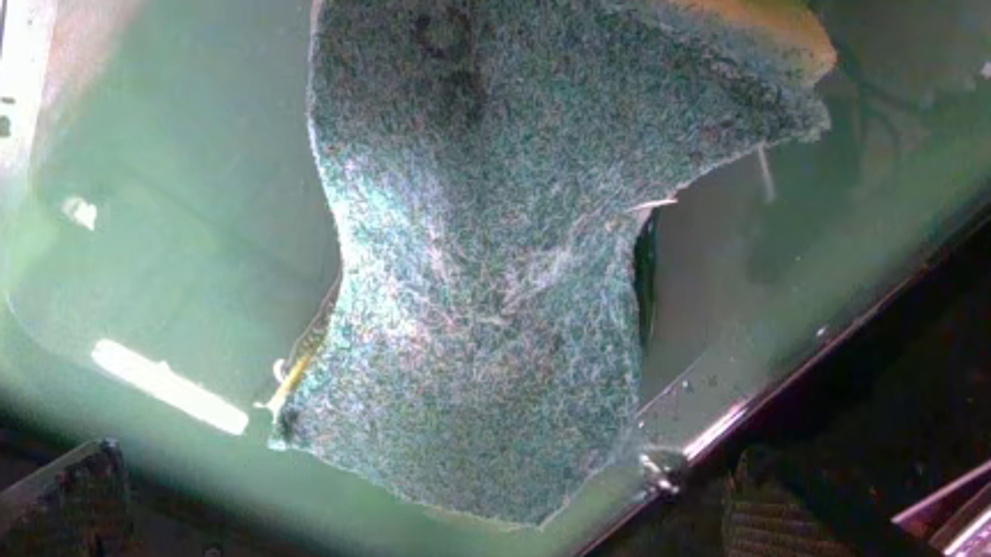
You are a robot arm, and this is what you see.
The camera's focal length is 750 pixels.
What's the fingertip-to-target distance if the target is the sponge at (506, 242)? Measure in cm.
about 3.5 cm
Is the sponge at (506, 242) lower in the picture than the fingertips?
no
